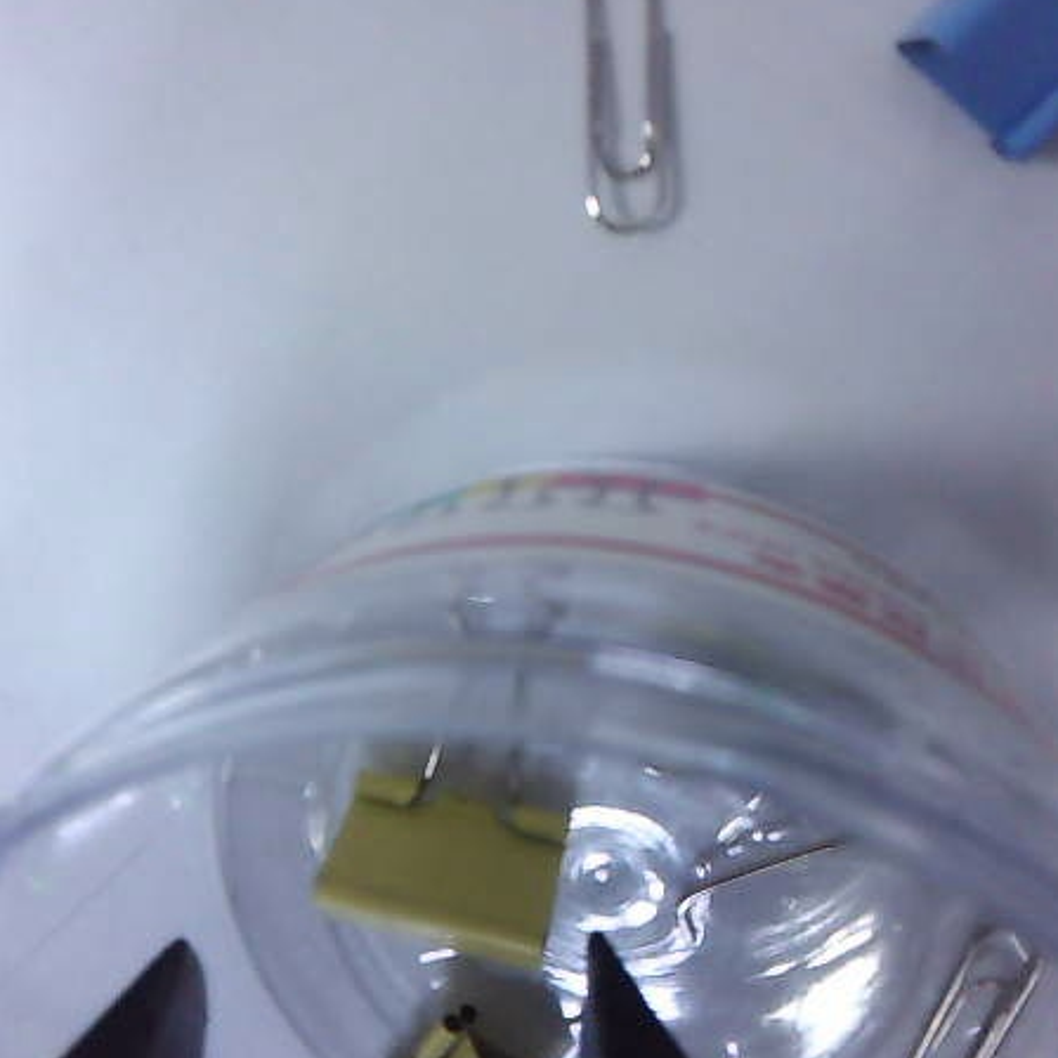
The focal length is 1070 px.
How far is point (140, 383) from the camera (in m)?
0.13
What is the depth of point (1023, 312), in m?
0.11
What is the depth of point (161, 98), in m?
0.12
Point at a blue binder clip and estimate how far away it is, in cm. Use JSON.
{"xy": [1023, 46], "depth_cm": 9.5}
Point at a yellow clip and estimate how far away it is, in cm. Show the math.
Location: (442, 865)
Endpoints: (342, 823), (556, 885)
Size in the image = √((556 − 342)² + (885 − 823)²) = 223 px
Real size ≈ 2.4 cm
Depth = focal length × real size / size in the image = 1070 × 2.4 / 223 = 11.5 cm
